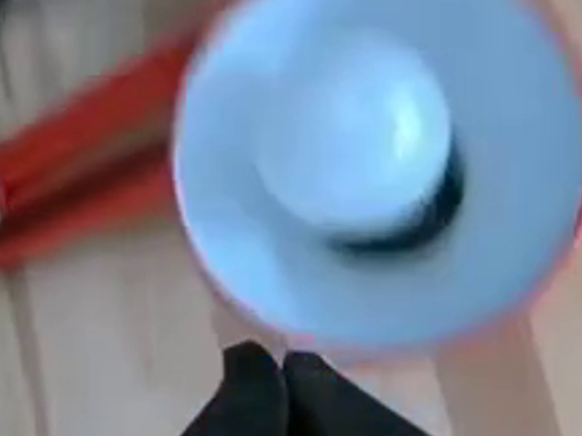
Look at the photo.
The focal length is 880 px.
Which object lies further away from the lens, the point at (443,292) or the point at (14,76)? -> I think the point at (14,76).
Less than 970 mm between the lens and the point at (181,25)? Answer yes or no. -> yes
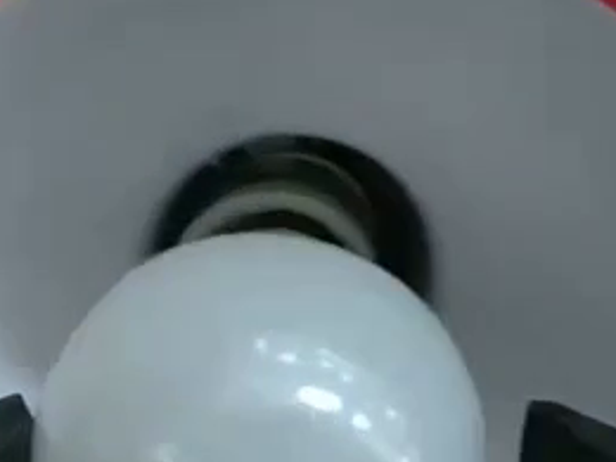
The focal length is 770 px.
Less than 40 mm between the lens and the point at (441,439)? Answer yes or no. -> no
